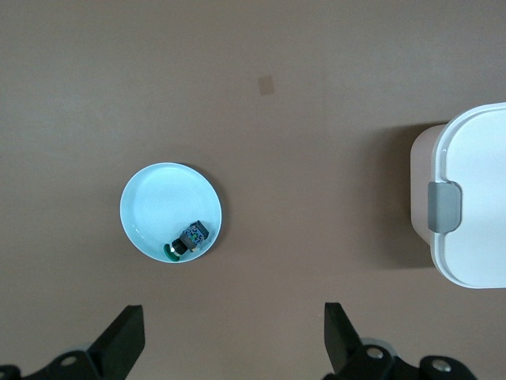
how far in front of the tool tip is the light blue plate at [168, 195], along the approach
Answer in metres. 0.398 m.
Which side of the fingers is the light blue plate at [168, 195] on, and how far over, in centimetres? 15.0 cm left.
